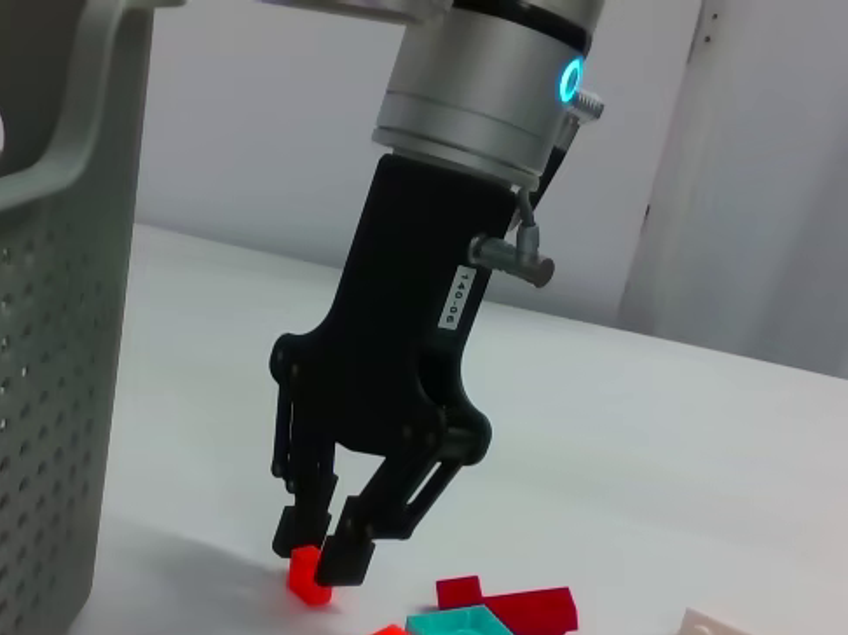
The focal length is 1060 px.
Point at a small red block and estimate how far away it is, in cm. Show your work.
Position in the image: (307, 573)
Opposite edges: (298, 547), (314, 608)
Apparent size = sqrt((314 - 298)^2 + (608 - 547)^2) = 63 px
Real size: about 2.2 cm
Depth = focal length * real size / apparent size = 1060 * 2.2 / 63 = 37.0 cm
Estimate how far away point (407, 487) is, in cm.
34.0
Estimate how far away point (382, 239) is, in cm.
31.4
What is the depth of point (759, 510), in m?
0.50
